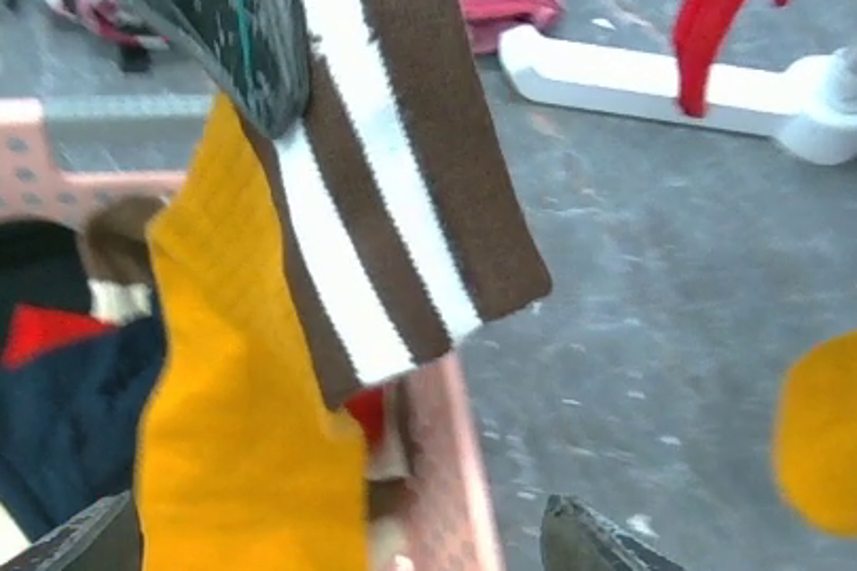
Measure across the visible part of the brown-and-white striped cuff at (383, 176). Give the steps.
Actual size: about 4.4 cm
Endpoints: (280, 209), (498, 141)
Size in the image = sqrt((498 - 280)^2 + (209 - 141)^2) = 228 px
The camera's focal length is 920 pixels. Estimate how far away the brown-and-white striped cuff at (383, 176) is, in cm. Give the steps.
Depth = focal length * actual size / size in the image = 920 * 4.4 / 228 = 17.8 cm
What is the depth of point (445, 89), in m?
0.171
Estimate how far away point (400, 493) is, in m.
0.365
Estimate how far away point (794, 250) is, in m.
0.481
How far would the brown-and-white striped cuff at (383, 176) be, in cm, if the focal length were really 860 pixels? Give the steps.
Depth = focal length * actual size / size in the image = 860 * 4.4 / 228 = 16.6 cm
